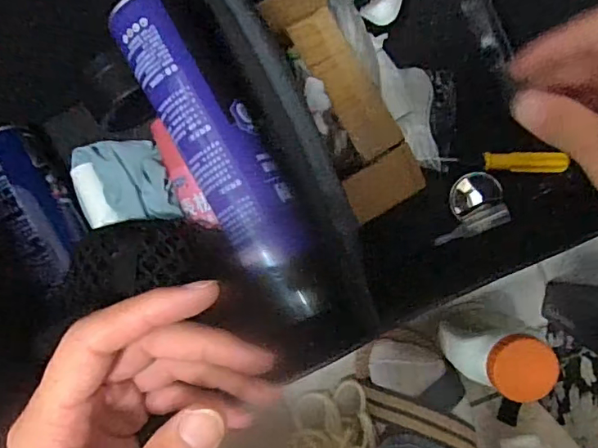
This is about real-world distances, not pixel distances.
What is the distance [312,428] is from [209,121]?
321 mm

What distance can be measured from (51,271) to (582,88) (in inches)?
17.79

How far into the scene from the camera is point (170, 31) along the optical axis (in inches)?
16.26

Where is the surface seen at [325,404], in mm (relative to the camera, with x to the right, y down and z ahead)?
(27, 185, 513)

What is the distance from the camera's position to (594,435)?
0.414m

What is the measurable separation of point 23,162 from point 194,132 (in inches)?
7.21

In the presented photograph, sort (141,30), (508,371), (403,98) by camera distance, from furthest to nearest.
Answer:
(403,98) → (141,30) → (508,371)

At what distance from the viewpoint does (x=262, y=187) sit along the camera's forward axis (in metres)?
0.411

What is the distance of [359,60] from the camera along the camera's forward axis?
44.4 cm

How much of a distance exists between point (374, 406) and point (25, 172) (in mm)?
393

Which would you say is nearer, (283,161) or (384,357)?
(283,161)

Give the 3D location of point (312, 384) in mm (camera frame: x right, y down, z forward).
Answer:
(14, 166, 518)

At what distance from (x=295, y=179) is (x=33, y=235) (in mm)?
252

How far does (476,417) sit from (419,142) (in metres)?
0.287

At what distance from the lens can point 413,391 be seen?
50.3 cm

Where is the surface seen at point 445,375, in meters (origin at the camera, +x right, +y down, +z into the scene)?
(0.147, 0.153, 0.501)

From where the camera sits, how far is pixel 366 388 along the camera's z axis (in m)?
0.507

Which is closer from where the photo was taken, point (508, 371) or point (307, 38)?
point (508, 371)

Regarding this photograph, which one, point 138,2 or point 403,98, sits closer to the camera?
point 138,2

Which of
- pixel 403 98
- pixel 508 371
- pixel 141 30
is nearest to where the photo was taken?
pixel 508 371

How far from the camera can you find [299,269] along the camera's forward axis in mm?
428

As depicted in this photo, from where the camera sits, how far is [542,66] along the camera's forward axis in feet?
0.914

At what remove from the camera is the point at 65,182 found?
1.673 feet
